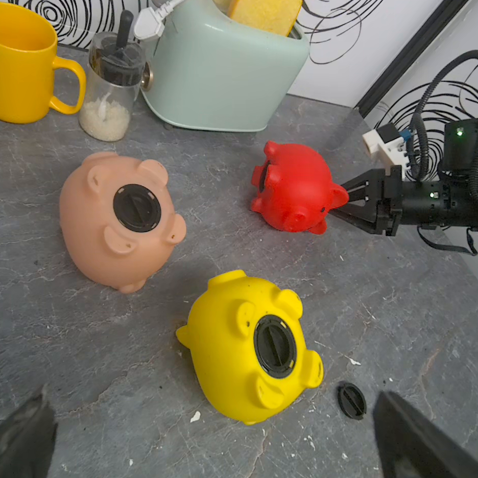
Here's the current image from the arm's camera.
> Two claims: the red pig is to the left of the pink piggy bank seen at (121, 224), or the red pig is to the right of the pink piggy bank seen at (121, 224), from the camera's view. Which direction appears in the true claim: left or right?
right
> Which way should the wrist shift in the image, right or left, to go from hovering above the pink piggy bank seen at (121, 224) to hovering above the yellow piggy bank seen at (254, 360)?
right
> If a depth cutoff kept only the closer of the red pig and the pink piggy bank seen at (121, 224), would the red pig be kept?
no
